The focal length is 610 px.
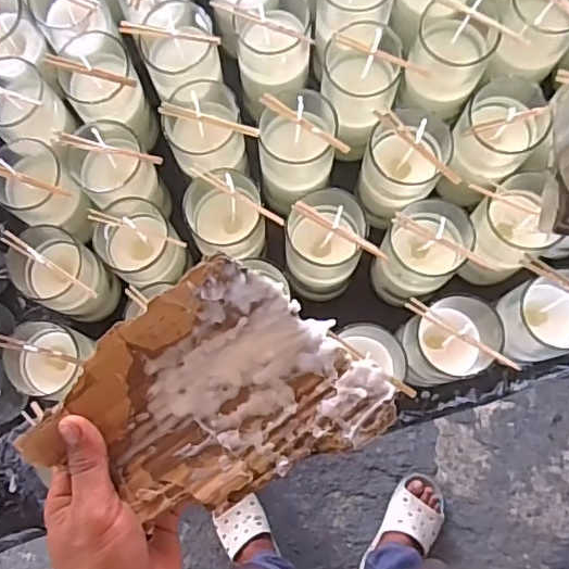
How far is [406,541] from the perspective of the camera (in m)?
1.137

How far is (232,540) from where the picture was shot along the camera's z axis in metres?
1.163

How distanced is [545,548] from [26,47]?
1.223 m

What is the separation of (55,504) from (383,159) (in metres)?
0.398

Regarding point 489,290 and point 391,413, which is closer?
point 391,413

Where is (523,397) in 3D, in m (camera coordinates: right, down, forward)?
(0.464, 0.234, 1.258)

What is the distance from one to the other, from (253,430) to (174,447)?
4.8 centimetres

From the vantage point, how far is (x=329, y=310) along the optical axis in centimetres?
63.0

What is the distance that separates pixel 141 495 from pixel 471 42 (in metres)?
0.477

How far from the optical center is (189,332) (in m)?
0.352

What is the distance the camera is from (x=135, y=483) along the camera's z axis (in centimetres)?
34.4

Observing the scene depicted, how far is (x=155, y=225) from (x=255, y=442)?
275 millimetres

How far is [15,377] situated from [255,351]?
26.2cm

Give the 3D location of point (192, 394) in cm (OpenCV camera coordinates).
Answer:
(-5.6, 6.7, 35.3)

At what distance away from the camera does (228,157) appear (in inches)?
22.65

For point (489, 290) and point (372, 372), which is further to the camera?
point (489, 290)

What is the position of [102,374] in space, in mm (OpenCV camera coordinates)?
(-107, 53, 343)

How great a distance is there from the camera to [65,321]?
0.611m

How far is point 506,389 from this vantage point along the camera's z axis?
2.007 ft

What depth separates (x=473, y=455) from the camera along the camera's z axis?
48.96 inches
